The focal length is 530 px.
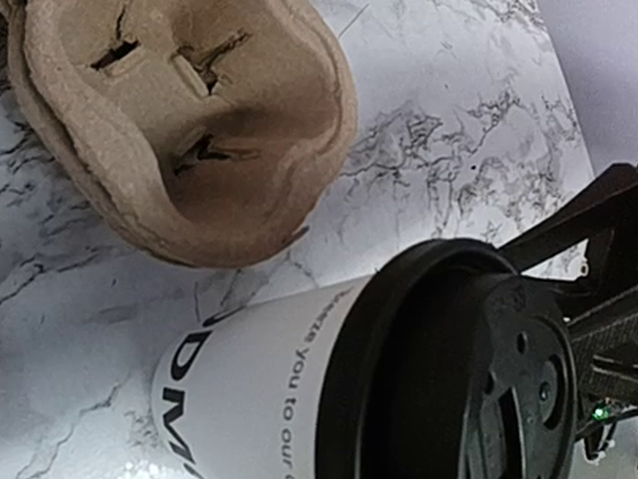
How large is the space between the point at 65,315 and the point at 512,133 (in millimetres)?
357

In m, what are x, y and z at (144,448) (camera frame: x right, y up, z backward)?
(-0.061, -0.073, -0.170)

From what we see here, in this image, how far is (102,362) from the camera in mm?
166

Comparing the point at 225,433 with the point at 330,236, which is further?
the point at 330,236

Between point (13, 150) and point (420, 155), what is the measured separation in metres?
0.220

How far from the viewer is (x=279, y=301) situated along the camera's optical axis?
0.144 m

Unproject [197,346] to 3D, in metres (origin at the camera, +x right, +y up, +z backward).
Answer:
(-0.038, -0.033, -0.160)

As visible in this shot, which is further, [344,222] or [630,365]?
[344,222]

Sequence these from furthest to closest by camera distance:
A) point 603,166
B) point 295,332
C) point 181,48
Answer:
point 603,166
point 181,48
point 295,332

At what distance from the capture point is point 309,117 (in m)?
0.184

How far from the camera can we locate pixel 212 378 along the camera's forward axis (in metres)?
0.137

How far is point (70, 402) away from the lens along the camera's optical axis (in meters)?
0.155

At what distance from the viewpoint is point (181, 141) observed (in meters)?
0.183

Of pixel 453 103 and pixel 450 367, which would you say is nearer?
pixel 450 367

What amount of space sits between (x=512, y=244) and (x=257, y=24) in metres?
0.115

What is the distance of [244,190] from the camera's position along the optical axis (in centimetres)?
16.4

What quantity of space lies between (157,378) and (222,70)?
11.3cm

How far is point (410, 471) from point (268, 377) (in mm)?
39

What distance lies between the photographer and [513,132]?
40.4 cm

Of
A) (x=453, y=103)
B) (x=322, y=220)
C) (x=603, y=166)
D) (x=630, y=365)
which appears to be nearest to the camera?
(x=630, y=365)

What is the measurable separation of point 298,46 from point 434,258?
0.339ft

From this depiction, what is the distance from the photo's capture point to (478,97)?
0.372 m

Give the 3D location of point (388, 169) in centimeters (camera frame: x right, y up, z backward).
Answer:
(3.7, 3.7, -28.4)
